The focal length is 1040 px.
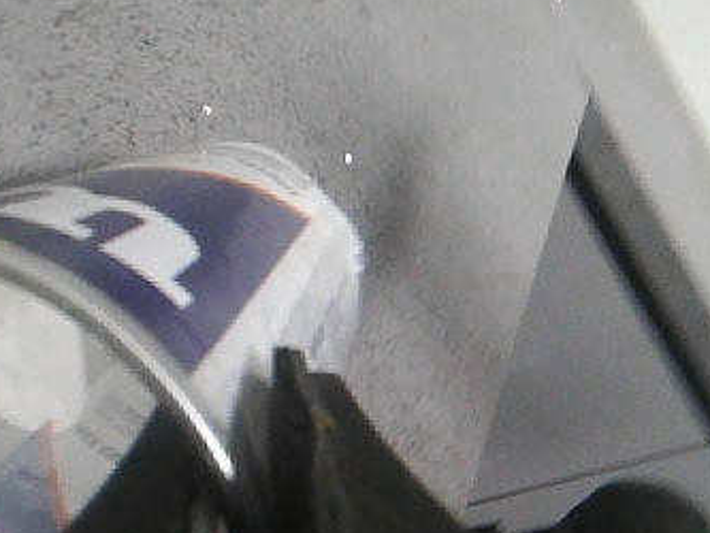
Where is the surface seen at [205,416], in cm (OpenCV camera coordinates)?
(-1.5, 1.5, 10.4)

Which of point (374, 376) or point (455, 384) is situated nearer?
point (374, 376)

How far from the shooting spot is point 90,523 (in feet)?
0.279

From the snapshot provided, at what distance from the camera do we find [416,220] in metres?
0.514

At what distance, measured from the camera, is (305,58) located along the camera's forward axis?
46.7cm

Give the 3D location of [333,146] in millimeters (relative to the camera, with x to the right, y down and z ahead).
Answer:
(-9, -53, 458)

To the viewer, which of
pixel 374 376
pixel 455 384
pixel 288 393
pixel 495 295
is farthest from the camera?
pixel 495 295

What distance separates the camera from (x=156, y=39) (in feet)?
1.177

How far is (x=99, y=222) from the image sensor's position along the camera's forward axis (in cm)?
13.7

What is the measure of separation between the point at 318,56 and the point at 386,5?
12.4cm

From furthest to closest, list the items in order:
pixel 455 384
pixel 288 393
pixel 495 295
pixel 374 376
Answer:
pixel 495 295
pixel 455 384
pixel 374 376
pixel 288 393

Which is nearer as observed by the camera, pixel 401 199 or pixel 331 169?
pixel 331 169

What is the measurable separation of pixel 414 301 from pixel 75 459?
0.969ft

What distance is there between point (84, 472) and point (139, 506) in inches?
4.26

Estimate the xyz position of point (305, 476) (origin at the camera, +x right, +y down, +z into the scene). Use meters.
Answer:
(-0.005, 0.019, 0.099)

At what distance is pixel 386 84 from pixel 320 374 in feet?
1.412

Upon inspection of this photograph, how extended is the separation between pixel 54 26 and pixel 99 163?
46 millimetres

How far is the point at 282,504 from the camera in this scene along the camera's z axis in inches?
4.12

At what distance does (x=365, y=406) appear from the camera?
401 millimetres

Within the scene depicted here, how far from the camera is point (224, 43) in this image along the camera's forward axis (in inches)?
15.86

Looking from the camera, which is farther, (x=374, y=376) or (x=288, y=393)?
(x=374, y=376)

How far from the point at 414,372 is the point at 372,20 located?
20.7 cm

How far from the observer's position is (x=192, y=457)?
10.3 centimetres
